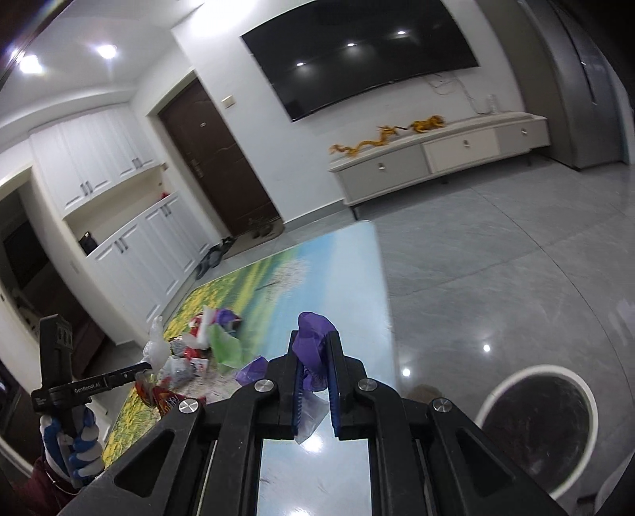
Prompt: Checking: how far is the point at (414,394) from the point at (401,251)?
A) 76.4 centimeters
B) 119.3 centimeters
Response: A

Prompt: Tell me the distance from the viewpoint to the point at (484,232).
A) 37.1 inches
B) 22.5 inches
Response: A

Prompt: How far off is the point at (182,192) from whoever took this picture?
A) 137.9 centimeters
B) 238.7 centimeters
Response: B

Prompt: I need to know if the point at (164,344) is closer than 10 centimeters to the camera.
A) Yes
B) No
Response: B

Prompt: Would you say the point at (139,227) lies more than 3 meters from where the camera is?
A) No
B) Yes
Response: A

